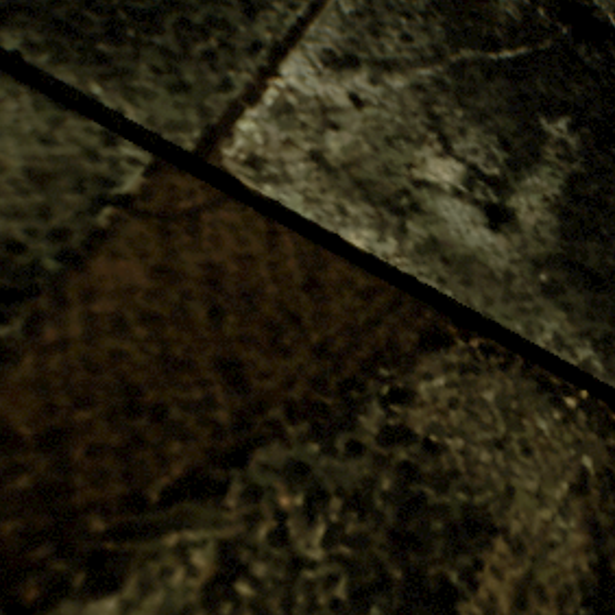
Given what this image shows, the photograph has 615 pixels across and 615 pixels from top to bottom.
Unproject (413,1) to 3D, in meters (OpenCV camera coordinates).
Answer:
(0.48, -1.28, 3.30)

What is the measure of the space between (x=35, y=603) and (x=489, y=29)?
9.84ft

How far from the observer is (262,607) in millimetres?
1613

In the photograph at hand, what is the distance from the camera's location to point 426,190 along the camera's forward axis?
8.66 feet

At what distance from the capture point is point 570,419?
7.24ft

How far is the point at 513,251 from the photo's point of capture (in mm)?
2592

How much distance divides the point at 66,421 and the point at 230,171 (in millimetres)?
1008

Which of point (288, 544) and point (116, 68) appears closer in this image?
point (288, 544)

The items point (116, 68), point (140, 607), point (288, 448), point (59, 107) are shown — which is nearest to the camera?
point (140, 607)

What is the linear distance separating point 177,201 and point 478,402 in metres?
1.10

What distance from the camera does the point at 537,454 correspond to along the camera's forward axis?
6.85 ft

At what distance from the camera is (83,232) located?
6.97 feet

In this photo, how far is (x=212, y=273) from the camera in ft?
7.09

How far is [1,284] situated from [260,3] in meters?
1.58

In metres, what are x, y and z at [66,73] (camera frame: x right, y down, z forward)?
(-0.71, -0.68, 2.46)

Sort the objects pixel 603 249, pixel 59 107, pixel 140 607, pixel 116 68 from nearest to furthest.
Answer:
pixel 140 607 → pixel 59 107 → pixel 116 68 → pixel 603 249

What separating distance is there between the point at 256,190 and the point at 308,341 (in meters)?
0.57

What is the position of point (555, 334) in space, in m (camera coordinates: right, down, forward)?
(0.88, 0.10, 2.41)

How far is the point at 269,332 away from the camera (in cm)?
209

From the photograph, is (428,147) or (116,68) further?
(428,147)

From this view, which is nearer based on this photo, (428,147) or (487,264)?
(487,264)

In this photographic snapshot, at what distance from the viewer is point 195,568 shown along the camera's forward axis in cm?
163

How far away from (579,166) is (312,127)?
3.88 ft
